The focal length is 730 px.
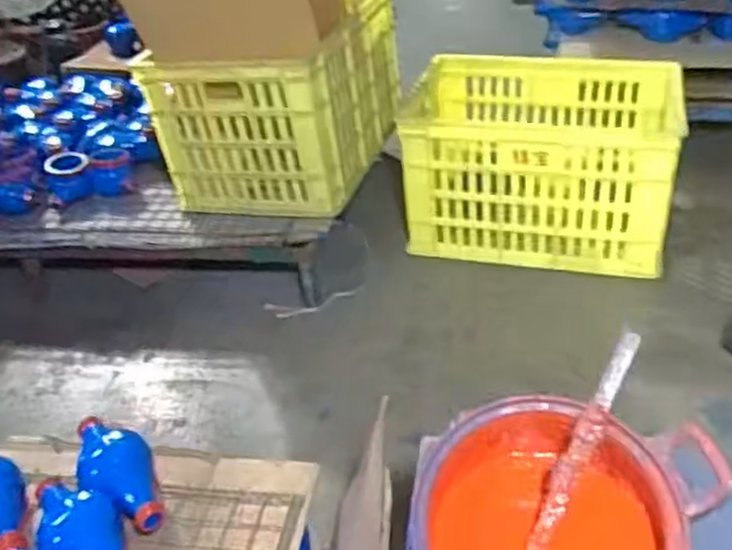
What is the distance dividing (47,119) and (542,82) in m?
1.21

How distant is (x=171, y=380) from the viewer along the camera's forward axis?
1307 millimetres

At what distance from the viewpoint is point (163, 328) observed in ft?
4.88

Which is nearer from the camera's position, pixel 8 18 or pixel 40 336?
pixel 40 336

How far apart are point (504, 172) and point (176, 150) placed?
63.3 centimetres

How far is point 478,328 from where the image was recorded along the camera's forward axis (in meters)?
1.32

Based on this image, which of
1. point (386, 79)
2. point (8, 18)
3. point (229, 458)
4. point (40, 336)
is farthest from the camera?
point (8, 18)

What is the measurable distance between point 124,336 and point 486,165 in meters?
0.79

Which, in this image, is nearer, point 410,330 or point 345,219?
point 410,330

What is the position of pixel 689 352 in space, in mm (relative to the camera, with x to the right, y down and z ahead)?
(538, 128, 1196)

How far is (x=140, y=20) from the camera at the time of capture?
4.104 feet

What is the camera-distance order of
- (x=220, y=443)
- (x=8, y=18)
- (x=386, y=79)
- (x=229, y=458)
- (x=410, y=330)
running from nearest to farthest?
(x=229, y=458), (x=220, y=443), (x=410, y=330), (x=386, y=79), (x=8, y=18)

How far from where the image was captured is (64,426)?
4.069ft

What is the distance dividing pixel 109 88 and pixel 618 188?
1.36 meters

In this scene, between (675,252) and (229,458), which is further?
(675,252)

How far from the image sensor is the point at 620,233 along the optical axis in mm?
1359

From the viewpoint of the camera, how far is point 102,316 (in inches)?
58.26

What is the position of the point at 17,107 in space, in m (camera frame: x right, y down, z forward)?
(-0.914, -0.441, 1.941)

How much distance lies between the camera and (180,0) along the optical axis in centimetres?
123.2

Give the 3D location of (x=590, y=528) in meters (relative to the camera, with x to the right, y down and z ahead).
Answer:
(0.180, 0.202, 0.587)

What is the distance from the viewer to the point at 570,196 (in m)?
1.35

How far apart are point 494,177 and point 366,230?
338 millimetres

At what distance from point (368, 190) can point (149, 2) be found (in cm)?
62.0
